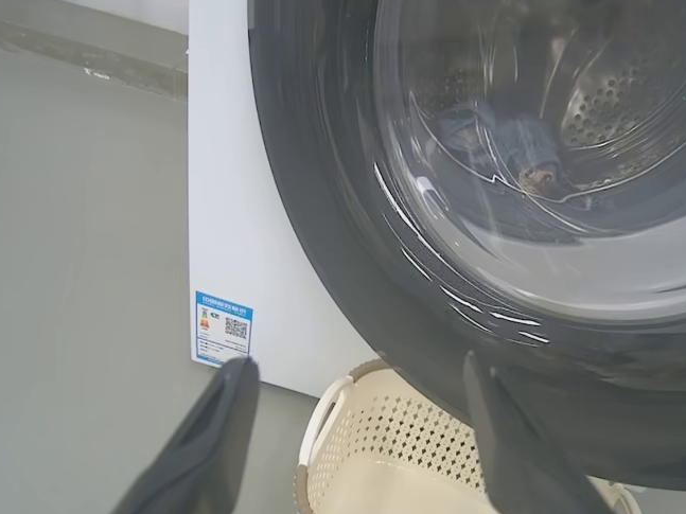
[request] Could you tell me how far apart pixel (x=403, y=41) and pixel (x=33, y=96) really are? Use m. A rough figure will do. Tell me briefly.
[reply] Between pixel (x=403, y=41) and pixel (x=33, y=96), the distance is 1.01 m.
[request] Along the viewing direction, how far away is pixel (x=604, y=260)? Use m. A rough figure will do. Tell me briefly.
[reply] In camera coordinates, pixel (x=604, y=260) has a depth of 0.43 m.
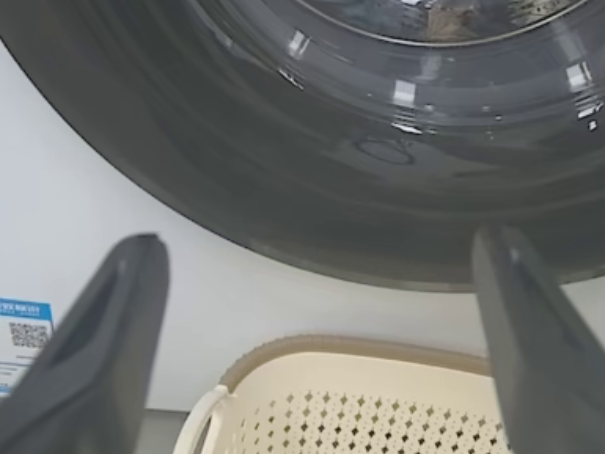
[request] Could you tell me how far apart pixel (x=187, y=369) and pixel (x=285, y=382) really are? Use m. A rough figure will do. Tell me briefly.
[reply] Between pixel (x=187, y=369) and pixel (x=285, y=382), the distance is 0.08 m.
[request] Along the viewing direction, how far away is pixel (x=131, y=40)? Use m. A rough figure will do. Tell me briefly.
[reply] In camera coordinates, pixel (x=131, y=40) has a depth of 0.36 m.
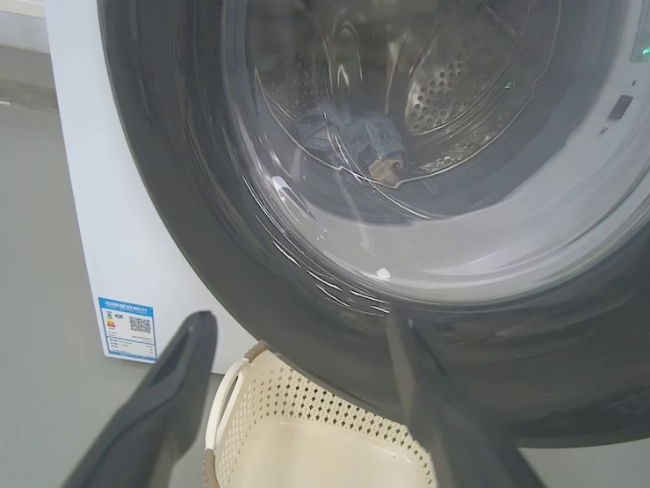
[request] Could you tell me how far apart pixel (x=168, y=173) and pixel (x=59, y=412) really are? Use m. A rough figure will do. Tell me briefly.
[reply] Between pixel (x=168, y=173) and pixel (x=59, y=412), the distance is 0.36 m.
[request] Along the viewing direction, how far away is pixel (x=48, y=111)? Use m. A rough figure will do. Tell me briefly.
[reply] In camera coordinates, pixel (x=48, y=111) has a depth of 1.07 m.
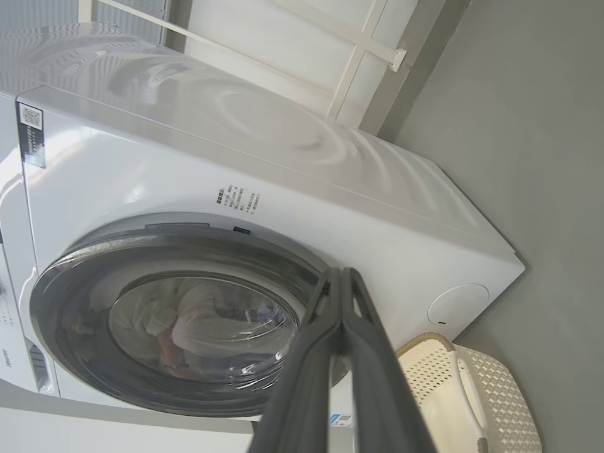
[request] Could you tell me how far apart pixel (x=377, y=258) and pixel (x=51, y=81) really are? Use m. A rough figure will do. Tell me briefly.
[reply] Between pixel (x=377, y=258) and pixel (x=51, y=81), the distance is 0.41 m.
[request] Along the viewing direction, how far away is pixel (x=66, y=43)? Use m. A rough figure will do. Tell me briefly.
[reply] In camera coordinates, pixel (x=66, y=43) has a depth of 0.41 m.
